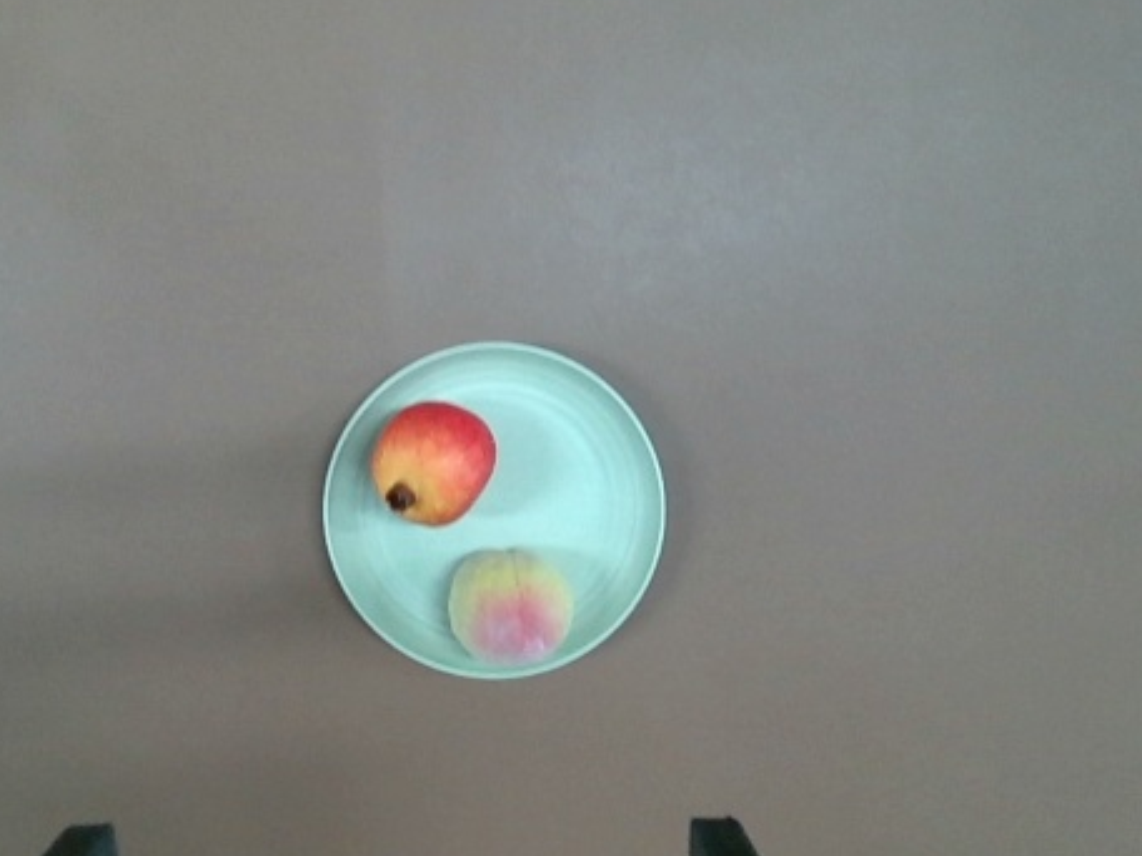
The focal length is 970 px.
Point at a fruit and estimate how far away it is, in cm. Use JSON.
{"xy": [432, 461], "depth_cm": 57.1}
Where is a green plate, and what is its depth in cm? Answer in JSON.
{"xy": [572, 494], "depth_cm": 65.2}
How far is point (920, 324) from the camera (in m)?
0.626
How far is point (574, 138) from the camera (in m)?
0.614
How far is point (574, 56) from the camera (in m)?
0.605
